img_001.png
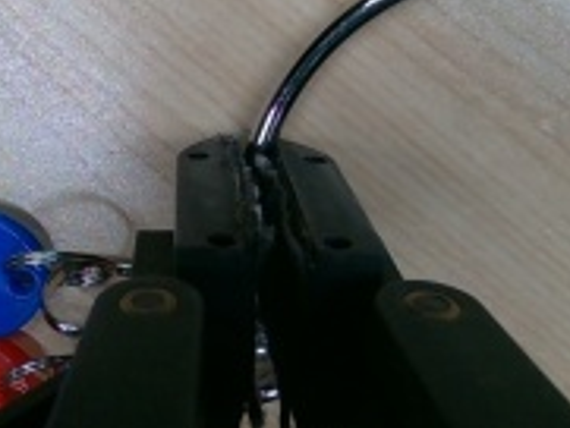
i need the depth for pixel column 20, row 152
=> 101 millimeters from the camera.
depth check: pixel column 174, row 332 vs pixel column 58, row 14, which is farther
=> Farther: pixel column 58, row 14
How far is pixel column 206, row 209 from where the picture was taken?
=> Maybe 77 millimeters.
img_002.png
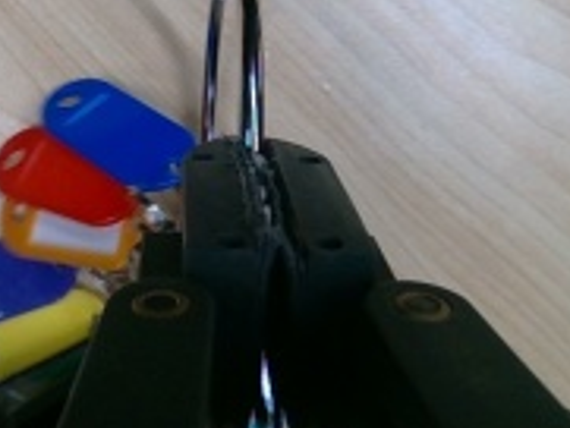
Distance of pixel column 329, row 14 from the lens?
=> The depth is 193 millimeters.
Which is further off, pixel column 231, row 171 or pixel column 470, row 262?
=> That would be pixel column 470, row 262.
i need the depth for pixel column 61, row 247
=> Depth: 178 millimeters.
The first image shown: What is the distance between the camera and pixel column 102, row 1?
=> 95 millimeters from the camera.
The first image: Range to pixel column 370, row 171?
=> About 108 millimeters from the camera.
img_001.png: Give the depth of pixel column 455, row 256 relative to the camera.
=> 115 millimeters.
